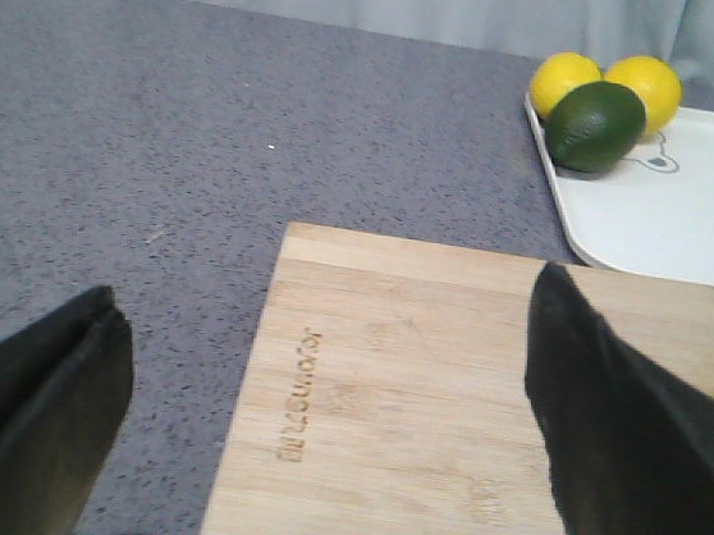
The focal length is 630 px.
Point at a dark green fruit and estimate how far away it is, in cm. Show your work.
Position in the image: (595, 124)
Endpoints: (556, 163), (630, 89)
Size in the image = sqrt((630 - 556)**2 + (163 - 89)**2) = 105 px
Actual size ~ 7.7 cm
Depth = focal length * actual size / size in the image = 630 * 7.7 / 105 = 46.2 cm
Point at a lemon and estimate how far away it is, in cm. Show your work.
Position in the image: (564, 71)
Endpoints: (531, 99), (589, 58)
Size in the image = sqrt((589 - 531)**2 + (99 - 58)**2) = 71 px
Actual size ~ 6.0 cm
Depth = focal length * actual size / size in the image = 630 * 6.0 / 71 = 53.2 cm
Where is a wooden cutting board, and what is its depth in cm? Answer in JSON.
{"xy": [383, 420], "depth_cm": 27.5}
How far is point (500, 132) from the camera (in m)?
0.548
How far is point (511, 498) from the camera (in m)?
0.254
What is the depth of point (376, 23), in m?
0.704
